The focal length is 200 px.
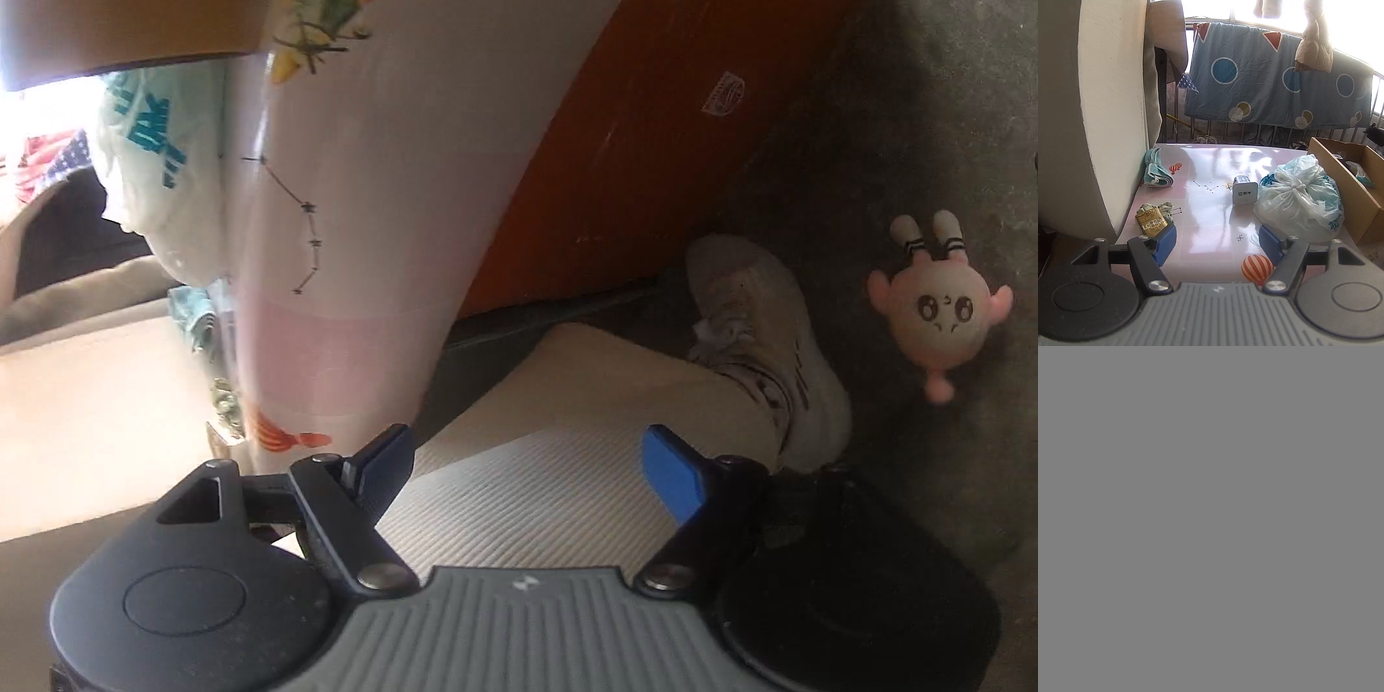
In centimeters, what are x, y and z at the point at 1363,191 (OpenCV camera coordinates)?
(33.7, 3.8, 34.1)

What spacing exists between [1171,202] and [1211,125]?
134.4cm

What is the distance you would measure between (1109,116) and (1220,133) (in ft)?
4.866

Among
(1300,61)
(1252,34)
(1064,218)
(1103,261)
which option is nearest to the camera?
(1103,261)

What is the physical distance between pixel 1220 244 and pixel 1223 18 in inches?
70.32

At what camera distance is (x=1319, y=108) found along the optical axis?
1461mm

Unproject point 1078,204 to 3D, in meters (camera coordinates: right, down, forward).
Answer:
(-0.279, 0.062, 0.344)

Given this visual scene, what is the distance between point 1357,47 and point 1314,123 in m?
1.006

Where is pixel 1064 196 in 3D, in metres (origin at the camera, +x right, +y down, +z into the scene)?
(-0.314, 0.045, 0.334)

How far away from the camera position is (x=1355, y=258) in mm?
65

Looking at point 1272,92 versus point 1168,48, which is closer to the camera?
point 1168,48

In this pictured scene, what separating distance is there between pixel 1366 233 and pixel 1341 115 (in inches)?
62.04

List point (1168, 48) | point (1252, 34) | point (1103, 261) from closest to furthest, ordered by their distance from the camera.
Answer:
point (1103, 261) < point (1168, 48) < point (1252, 34)

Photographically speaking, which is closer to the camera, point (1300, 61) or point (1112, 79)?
point (1112, 79)

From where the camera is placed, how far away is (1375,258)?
1.013 ft

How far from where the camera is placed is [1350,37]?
1.208 m

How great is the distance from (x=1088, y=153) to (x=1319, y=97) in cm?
171.0

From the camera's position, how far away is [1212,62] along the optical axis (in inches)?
53.32

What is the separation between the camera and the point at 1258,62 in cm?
132.5

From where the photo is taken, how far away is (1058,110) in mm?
235

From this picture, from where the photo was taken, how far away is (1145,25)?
1.481ft

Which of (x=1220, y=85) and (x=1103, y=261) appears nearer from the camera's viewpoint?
(x=1103, y=261)

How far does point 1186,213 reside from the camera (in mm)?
448
